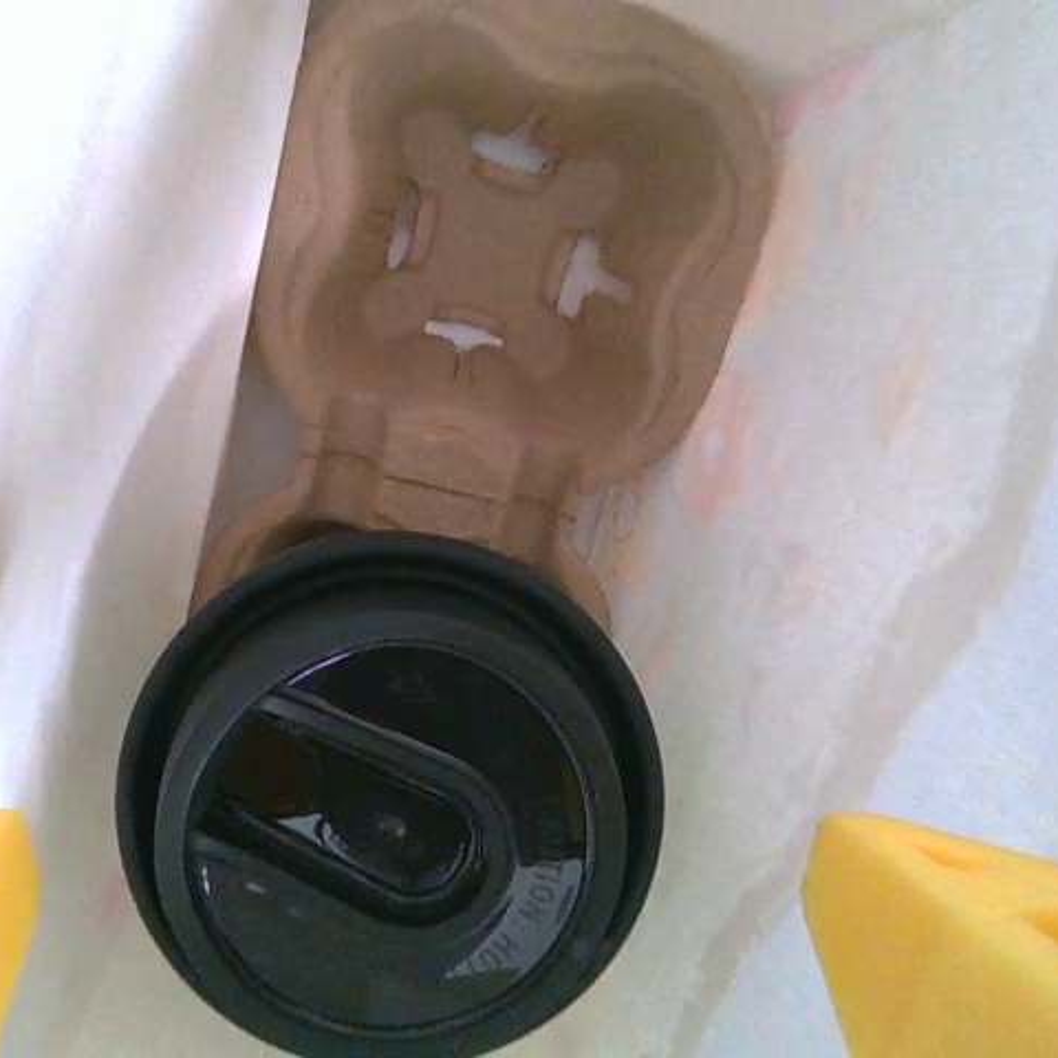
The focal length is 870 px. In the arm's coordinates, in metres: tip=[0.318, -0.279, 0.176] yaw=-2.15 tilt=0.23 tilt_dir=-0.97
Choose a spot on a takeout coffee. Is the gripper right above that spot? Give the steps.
Takeout coffee: at (384, 794)
Going straight down, the gripper lands at: (398, 700)
Offset right in the picture: about -0.002 m
Offset up in the picture: about -0.016 m
Picture right, in the arm's axes = (cos(yaw), sin(yaw)) = (cos(-2.15), sin(-2.15)) = (-0.547, -0.837)
Picture up, in the arm's axes = (-sin(yaw), cos(yaw)) = (0.837, -0.547)
Move = offset right * picture right + offset up * picture up = -0.002 * (-0.547, -0.837) + (-0.016) * (0.837, -0.547) = (-0.012, 0.010) m
Goal = tip + move = (0.318, -0.279) + (-0.012, 0.010) = (0.306, -0.269) m
Distance to move = sqrt((-0.012)^2 + 0.010^2) = 0.016 m
Lined up (within 0.02 m)? 0.016 < 0.02, so yes
